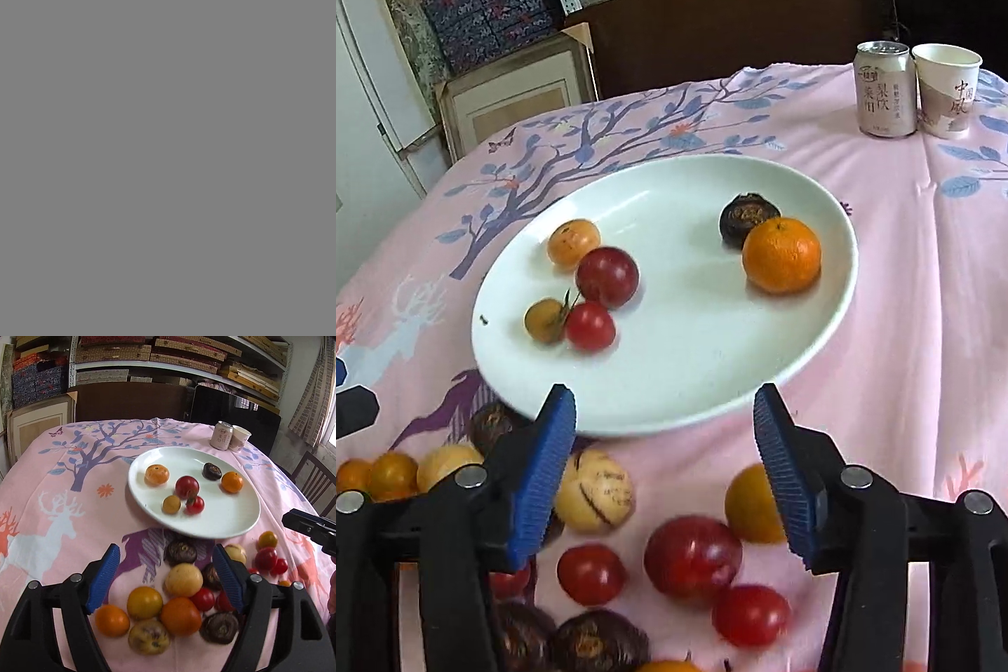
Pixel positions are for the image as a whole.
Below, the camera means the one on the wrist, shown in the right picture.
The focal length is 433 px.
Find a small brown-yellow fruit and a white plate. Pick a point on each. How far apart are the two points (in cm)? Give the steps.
Small brown-yellow fruit: at (545, 319), depth ≈ 27.1 cm
White plate: at (700, 382), depth ≈ 23.0 cm
Offset in the image plane ≈ 10.1 cm
Depth offset = 27.1 - 23.0 = 4.1 cm
Straight-line distance = √(offset in the image plane² + depth offset²) = √(10.1² + 4.1²) = 10.9 cm
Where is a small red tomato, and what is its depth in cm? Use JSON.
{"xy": [589, 325], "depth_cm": 25.7}
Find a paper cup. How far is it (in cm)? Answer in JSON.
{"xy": [948, 99], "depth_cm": 31.7}
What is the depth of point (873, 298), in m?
0.245
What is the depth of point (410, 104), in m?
1.290
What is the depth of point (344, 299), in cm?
43.2
